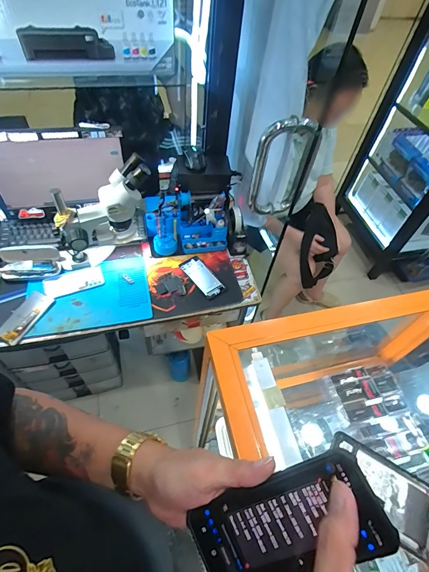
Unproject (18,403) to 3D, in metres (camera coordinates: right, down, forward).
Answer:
(-0.221, 0.133, 0.362)

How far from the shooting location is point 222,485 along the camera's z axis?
256mm

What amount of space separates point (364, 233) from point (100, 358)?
6.096ft

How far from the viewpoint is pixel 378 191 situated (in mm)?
1915

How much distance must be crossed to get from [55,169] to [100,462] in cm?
78.1

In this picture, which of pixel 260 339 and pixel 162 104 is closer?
pixel 260 339

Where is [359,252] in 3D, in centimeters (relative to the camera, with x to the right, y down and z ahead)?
(100.7, -23.5, 223.1)

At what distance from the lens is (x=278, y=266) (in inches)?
57.84

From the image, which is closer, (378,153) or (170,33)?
(170,33)

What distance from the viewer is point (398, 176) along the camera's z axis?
1.71 meters

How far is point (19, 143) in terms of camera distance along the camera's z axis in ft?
2.55

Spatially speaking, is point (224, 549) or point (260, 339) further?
point (260, 339)

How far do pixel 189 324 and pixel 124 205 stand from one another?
0.41m

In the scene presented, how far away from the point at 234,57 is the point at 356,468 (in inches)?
37.16

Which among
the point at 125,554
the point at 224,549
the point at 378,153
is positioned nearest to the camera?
the point at 224,549

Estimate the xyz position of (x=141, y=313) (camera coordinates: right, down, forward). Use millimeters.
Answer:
(-206, 76, 905)

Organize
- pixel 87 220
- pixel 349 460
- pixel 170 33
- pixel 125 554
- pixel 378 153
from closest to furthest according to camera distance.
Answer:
1. pixel 349 460
2. pixel 125 554
3. pixel 87 220
4. pixel 170 33
5. pixel 378 153

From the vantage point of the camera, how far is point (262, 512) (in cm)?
24.9

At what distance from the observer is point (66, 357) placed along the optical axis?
1.13 m

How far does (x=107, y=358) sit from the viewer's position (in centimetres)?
122.1

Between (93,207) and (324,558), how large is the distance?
860 millimetres

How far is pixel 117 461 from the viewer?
0.31m

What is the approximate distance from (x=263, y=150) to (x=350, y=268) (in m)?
1.63
